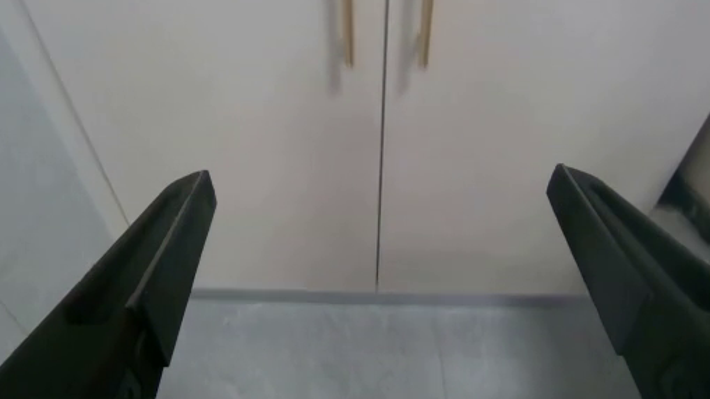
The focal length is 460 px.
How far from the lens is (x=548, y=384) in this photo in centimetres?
79.2

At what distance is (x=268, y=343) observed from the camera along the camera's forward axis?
843mm

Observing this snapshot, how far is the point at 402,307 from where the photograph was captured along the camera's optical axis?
0.911 meters

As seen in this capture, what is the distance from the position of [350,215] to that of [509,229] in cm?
24.1

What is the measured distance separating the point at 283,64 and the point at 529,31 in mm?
265

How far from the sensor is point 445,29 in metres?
0.478

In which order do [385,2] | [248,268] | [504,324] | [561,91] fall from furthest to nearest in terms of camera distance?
[504,324] → [248,268] → [561,91] → [385,2]

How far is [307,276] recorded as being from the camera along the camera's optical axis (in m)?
0.772

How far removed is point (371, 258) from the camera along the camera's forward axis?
0.738 meters

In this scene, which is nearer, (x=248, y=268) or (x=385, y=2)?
(x=385, y=2)

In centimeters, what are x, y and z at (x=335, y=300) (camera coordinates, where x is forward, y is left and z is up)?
(90.8, 4.0, -20.2)

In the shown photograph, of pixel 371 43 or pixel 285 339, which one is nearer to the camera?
pixel 371 43

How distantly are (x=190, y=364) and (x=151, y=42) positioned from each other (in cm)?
57.1

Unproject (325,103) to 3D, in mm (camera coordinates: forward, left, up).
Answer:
(541, 35, 114)

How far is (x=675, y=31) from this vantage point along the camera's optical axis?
1.566 feet

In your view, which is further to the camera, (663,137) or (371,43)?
(663,137)

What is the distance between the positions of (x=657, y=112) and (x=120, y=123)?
2.161 feet

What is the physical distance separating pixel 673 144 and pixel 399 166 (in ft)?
1.138

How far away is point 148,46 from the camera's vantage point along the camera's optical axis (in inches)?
19.60

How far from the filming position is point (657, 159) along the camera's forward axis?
59.4 cm

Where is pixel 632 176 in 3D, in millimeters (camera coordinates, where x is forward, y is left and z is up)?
(613, -373, 31)

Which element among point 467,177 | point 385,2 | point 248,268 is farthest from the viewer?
point 248,268

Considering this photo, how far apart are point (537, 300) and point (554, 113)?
47.7 cm
